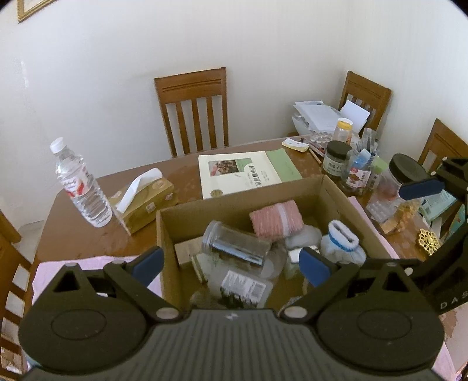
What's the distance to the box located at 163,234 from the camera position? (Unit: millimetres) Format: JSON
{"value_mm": 297}
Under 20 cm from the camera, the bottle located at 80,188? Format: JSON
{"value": false}
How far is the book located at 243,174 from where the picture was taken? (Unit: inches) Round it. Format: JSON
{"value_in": 20}
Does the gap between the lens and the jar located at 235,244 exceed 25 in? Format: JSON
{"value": false}
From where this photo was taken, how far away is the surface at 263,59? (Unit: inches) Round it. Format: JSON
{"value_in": 41}
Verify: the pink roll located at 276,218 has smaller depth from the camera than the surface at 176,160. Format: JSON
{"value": true}
